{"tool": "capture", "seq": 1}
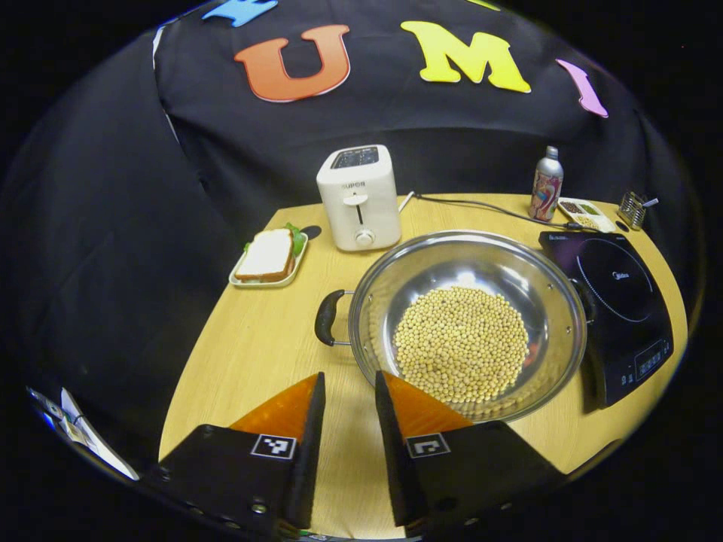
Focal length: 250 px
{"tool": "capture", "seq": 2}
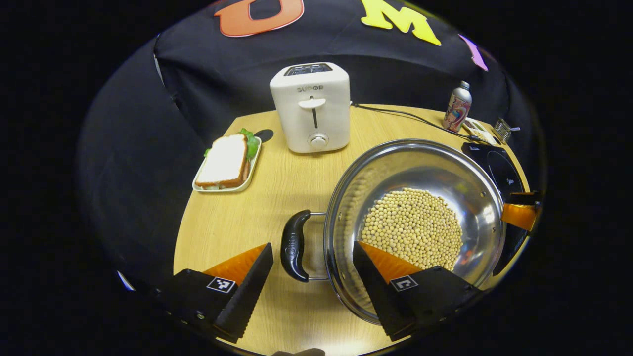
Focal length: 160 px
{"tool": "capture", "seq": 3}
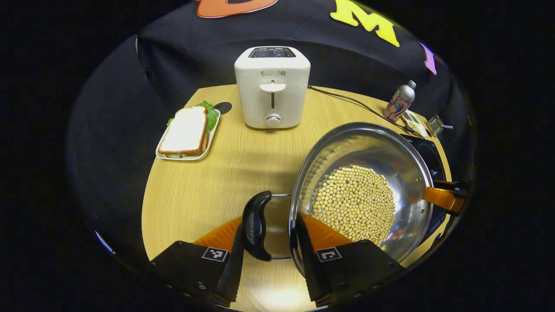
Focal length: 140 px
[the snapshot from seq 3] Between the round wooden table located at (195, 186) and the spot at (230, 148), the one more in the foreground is the round wooden table located at (195, 186).
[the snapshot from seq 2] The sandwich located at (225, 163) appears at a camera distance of 25.3 centimetres.
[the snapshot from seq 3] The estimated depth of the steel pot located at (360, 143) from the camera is 19.1 centimetres.
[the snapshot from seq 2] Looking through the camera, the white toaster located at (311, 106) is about 19.8 centimetres away.
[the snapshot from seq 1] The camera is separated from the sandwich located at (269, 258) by 41.1 centimetres.
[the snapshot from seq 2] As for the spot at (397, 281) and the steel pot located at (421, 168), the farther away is the steel pot located at (421, 168).
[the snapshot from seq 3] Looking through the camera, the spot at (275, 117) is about 23.7 centimetres away.
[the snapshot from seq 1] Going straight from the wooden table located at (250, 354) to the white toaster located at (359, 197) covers 30.8 centimetres.
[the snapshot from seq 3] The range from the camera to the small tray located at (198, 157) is 21.3 centimetres.
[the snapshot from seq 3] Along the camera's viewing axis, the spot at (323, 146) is 16.3 centimetres out.
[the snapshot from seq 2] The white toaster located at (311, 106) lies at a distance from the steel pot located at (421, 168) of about 19.1 centimetres.
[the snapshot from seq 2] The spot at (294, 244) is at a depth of 12.9 centimetres.
